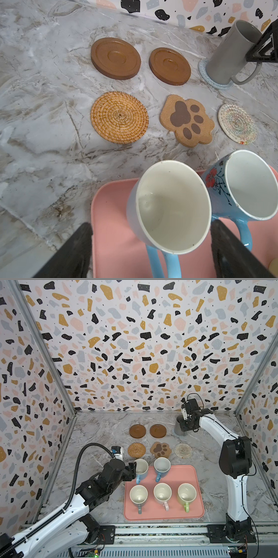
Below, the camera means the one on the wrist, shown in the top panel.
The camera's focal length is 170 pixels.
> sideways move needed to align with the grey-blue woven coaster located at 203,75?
Right by 13.8 cm
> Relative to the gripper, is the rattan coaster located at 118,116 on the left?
Yes
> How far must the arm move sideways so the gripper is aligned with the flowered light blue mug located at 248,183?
Right by 14.3 cm
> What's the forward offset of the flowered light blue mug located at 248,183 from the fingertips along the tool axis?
12.5 cm
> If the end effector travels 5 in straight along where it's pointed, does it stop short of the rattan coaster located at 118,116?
Yes
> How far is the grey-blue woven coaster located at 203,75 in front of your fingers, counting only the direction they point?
39.7 cm
